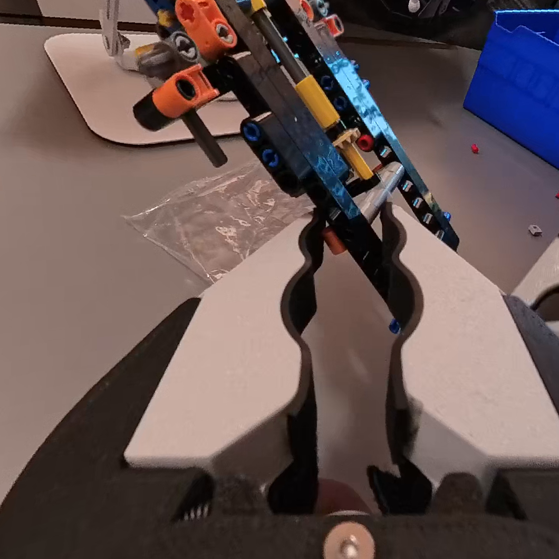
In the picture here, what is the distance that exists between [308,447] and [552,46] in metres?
0.417

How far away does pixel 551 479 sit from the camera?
56mm

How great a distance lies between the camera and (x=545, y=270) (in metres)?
0.213

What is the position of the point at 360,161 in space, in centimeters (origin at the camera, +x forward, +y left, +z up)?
(13.3, -2.8, 3.9)

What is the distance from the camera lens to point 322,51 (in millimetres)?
135

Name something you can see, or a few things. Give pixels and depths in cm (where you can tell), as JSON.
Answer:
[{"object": "empty clear plastic bag", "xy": [218, 221]}, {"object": "white stand", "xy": [108, 89], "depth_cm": 34.7}, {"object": "long black lego assembly", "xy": [229, 35], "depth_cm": 10.9}]

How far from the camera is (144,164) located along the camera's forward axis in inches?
11.86

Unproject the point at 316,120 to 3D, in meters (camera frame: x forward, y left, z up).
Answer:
(0.128, -0.013, 0.049)

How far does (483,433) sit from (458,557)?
0.068ft

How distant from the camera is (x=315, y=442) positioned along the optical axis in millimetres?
192

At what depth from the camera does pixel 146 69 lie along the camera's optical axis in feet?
0.338

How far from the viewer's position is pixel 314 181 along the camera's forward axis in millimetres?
121

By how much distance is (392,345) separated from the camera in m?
0.232
